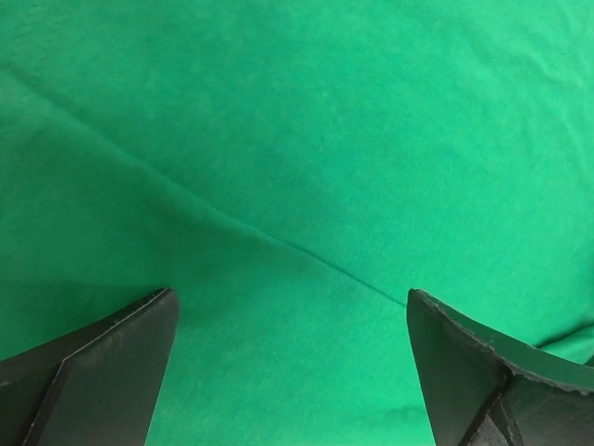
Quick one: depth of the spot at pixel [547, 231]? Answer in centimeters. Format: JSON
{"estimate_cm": 28.6}
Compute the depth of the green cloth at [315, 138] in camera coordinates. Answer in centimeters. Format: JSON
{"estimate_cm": 16.9}
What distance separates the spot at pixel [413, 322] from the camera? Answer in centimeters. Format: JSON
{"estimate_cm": 13.8}
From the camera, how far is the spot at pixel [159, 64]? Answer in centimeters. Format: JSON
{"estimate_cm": 13.0}
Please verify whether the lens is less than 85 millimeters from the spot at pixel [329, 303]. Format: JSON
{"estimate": false}
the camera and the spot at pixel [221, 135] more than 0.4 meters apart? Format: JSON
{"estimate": false}
